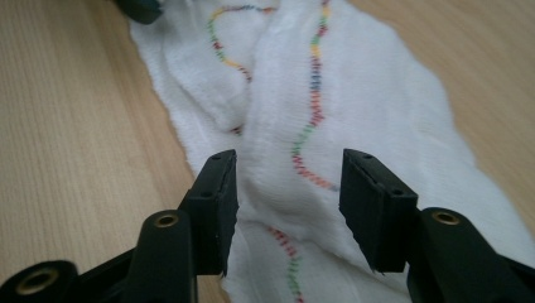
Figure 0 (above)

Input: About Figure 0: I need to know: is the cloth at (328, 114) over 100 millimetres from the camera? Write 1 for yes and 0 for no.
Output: 1
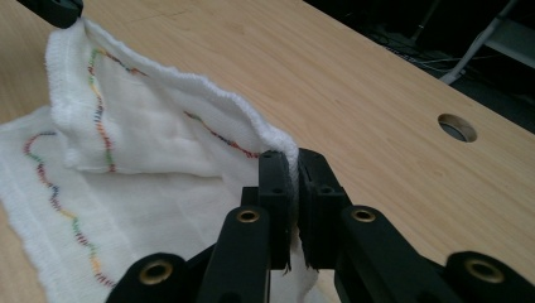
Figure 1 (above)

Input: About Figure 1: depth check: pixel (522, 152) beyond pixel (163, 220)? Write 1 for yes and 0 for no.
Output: 1
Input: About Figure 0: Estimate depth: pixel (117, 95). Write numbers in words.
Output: One hundred fifty millimetres
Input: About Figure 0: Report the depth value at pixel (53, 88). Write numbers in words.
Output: One hundred forty-seven millimetres
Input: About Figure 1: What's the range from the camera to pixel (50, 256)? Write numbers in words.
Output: One hundred eighty-one millimetres
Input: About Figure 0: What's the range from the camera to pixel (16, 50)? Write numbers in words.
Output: One hundred fifty-five millimetres
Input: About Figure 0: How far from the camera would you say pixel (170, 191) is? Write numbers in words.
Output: One hundred thirty-one millimetres
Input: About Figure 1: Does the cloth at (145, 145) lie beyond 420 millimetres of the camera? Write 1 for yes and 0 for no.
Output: 0
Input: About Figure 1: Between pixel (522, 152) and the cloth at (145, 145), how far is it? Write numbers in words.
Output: Four hundred twenty-six millimetres
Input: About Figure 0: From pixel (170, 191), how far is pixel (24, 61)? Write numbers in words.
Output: One hundred sixteen millimetres
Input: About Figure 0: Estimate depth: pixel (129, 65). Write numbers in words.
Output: One hundred sixty millimetres
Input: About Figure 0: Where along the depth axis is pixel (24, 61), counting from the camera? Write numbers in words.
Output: One hundred fifty-three millimetres
